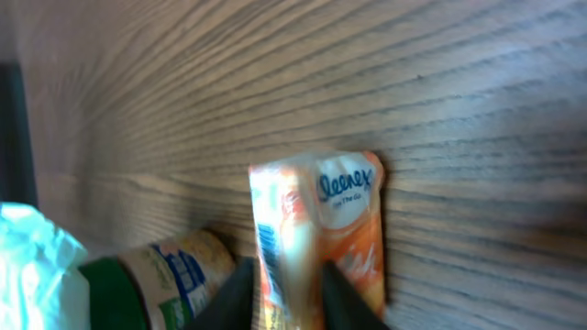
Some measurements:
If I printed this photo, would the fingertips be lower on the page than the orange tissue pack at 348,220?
Yes.
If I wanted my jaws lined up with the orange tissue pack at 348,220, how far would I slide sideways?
Probably 0.020 meters right.
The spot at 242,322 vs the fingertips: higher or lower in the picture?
The spot at 242,322 is lower in the picture.
